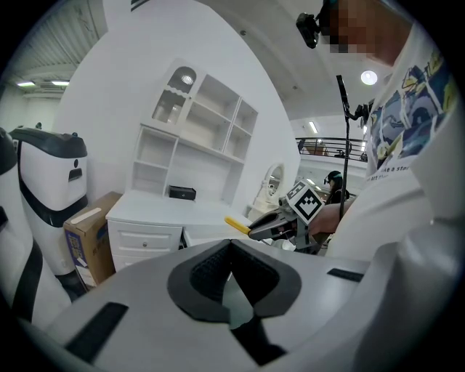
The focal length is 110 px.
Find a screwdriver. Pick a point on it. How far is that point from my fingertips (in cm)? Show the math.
Where the fingertips would meet: at (238, 236), depth ≈ 11.0 cm
Screwdriver: at (237, 222), depth ≈ 26.8 cm
Ahead = object depth - fingertip depth = 26.8 - 11.0 = 15.8 cm
Right of the fingertips ≈ 0.7 cm
Down from the fingertips ≈ 3.9 cm
Distance = √(ahead² + right² + down²) = √(15.8² + 0.7² + 3.9²) = 16.3 cm
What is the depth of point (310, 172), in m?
3.766
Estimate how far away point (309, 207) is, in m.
0.201
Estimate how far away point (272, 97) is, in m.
1.354
